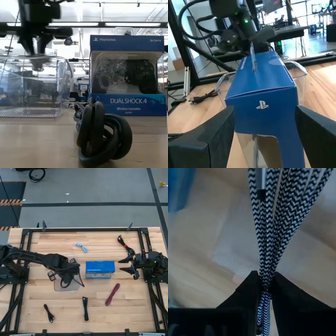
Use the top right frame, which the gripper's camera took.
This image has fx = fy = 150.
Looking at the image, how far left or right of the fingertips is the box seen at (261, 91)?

0.4 centimetres to the left

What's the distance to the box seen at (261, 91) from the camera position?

13.0 centimetres

